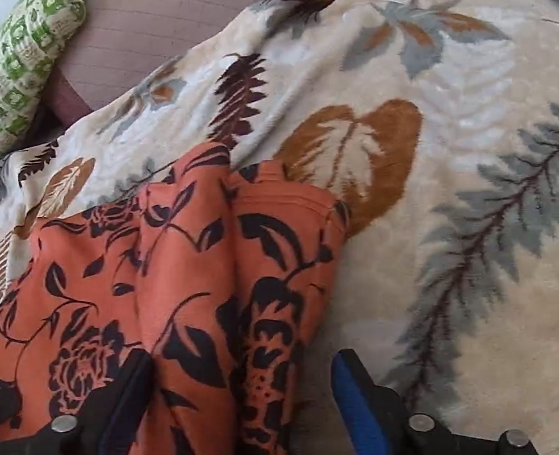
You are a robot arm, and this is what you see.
**Can you tell how far the spot at (270, 121) is from the camera?
[A] 274 millimeters
[B] 58 millimeters
[C] 126 millimeters
[D] 27 millimeters**
A

**How far does the camera sit from the spot at (292, 12)?
[A] 662 millimeters
[B] 338 millimeters
[C] 173 millimeters
[D] 1296 millimeters**
B

**What's the range from the camera to the spot at (474, 381)?
[A] 107 millimeters
[B] 53 millimeters**
A

